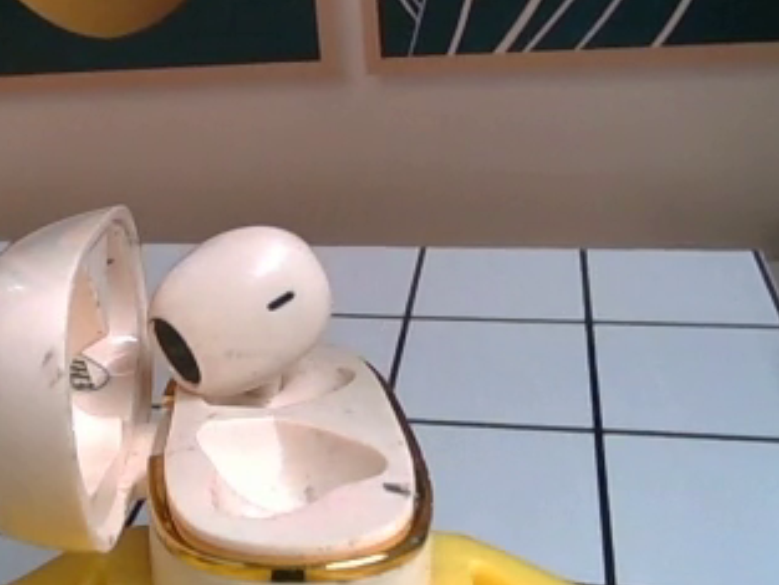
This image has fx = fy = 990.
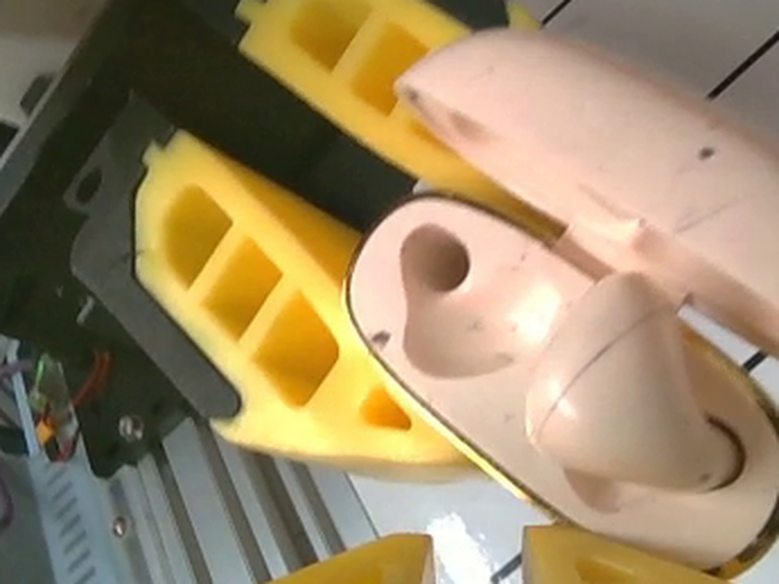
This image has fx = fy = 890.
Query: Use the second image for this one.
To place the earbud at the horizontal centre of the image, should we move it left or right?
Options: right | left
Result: left
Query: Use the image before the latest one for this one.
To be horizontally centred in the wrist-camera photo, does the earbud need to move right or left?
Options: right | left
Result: right
